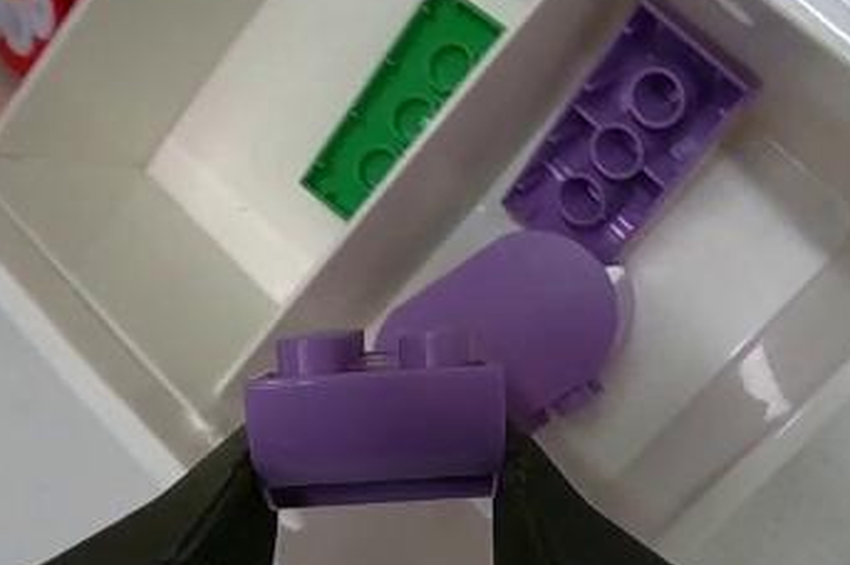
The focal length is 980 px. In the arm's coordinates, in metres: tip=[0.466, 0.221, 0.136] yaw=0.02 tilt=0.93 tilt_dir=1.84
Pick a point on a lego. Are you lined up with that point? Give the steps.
Lego: at (444, 35)
Where the gripper would land if lowered straight down: (385, 442)
Gap right in the picture: about -0.022 m, ignoring height (the point only appears right of the landing spot because of the viewpoint)
Gap up in the picture: about 0.094 m
Picture right, in the arm's axes = (cos(yaw), sin(yaw)) = (cos(0.02), sin(0.02)) = (1.000, 0.020)
Picture up, in the arm's axes = (-sin(yaw), cos(yaw)) = (-0.020, 1.000)
Move = gap right * picture right + gap up * picture up = -0.022 * (1.000, 0.020) + 0.094 * (-0.020, 1.000) = (-0.024, 0.094) m
Target = tip + move = (0.466, 0.221) + (-0.024, 0.094) = (0.442, 0.315) m
Distance to move = sqrt((-0.024)^2 + 0.094^2) = 0.097 m
Lined up (within 0.02 m)? 0.097 >= 0.02, so no
